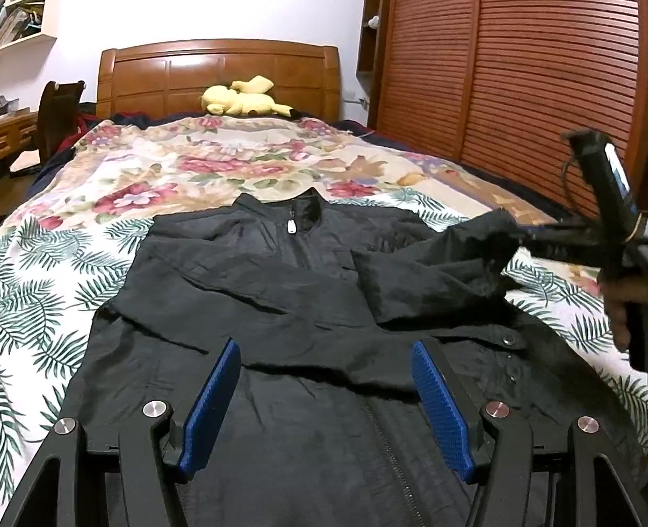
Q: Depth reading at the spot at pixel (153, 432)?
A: 63 mm.
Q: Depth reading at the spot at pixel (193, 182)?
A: 631 mm.
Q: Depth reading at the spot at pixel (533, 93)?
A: 679 mm.
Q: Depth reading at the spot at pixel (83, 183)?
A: 624 mm.
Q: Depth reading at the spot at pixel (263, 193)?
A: 593 mm.
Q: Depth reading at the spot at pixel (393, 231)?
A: 434 mm.
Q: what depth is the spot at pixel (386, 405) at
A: 208 mm.
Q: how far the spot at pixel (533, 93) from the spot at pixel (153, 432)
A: 975 mm.
